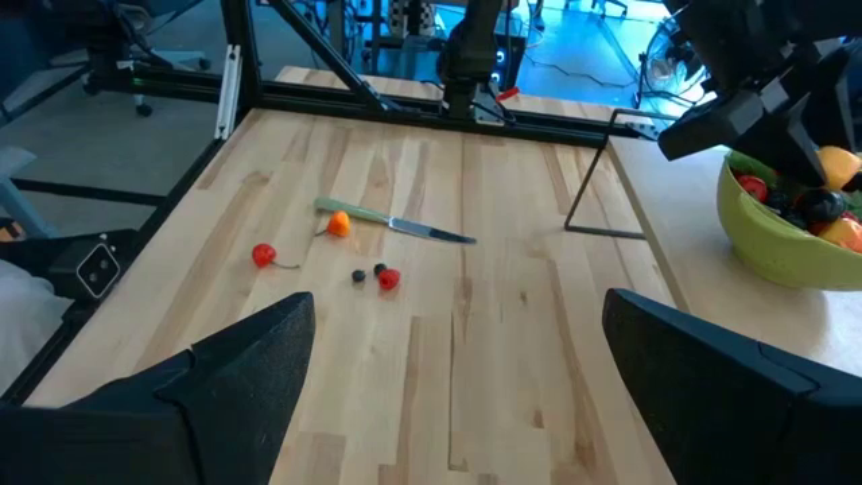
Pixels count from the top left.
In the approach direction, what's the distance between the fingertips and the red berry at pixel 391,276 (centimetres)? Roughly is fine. Approximately 35 centimetres
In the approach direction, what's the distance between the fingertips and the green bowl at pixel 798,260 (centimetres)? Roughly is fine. Approximately 18 centimetres
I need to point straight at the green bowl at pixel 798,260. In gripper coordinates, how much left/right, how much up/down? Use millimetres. 245 millimetres to the right / 62 millimetres down
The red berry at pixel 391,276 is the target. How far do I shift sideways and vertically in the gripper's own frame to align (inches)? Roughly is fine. 2 inches to the left / 6 inches down
